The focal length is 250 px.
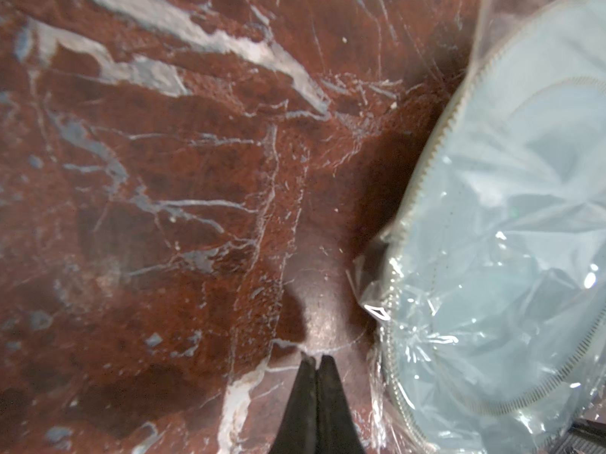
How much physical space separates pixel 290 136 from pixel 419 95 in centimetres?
5.6

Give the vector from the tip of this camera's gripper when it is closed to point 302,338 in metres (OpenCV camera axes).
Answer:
(-0.006, -0.007, 0.011)

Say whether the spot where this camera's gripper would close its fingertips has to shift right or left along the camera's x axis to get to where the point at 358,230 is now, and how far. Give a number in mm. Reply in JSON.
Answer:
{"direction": "right", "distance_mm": 17}

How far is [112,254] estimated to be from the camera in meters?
0.080

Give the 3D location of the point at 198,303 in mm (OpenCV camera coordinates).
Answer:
(-36, 25, 91)

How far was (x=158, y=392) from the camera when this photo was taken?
3.65 inches

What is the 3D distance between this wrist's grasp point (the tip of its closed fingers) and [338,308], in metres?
0.024

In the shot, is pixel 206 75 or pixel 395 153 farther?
pixel 395 153

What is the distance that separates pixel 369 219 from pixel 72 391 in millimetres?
114

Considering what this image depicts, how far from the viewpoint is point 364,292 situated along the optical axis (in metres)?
0.111

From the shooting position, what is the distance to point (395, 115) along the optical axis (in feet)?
0.324

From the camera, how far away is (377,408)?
0.128 meters

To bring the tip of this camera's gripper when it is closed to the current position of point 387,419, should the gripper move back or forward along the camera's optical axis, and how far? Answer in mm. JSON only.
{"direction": "forward", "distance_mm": 36}

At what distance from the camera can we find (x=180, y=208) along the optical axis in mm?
83

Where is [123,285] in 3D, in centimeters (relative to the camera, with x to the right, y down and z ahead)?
(-5.6, 1.7, 8.3)

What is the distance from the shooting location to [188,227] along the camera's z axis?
85 millimetres

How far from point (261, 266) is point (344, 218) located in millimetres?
36

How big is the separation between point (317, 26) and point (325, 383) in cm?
10.8

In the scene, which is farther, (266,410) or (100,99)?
(266,410)

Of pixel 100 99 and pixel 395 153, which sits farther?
pixel 395 153

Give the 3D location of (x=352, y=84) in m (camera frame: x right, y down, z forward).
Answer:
(0.018, -0.049, 0.092)

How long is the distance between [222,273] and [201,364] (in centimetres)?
3.3

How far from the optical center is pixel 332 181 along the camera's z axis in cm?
9.7

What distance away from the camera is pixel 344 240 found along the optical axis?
103 millimetres
